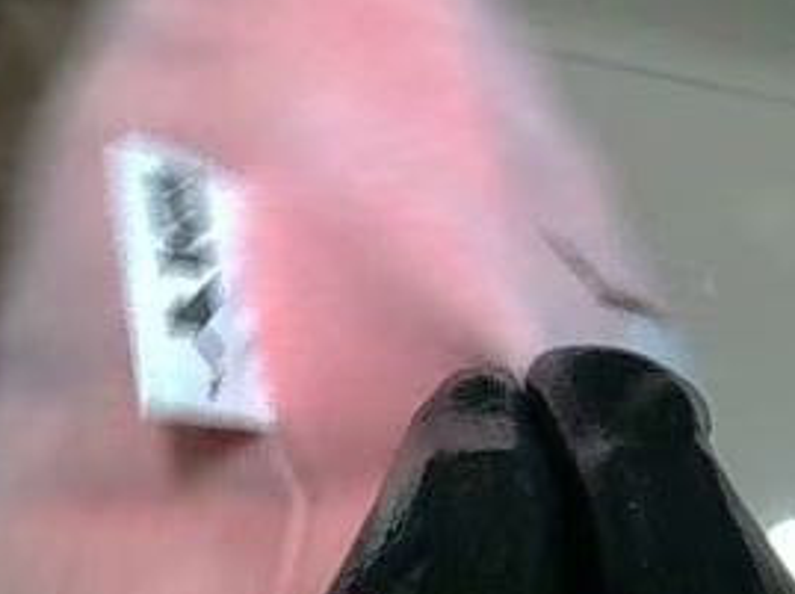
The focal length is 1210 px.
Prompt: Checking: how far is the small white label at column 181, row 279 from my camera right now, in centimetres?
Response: It's 13.2 centimetres away.

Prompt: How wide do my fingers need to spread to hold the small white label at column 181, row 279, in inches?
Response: About 0.6 inches, judging by the image.

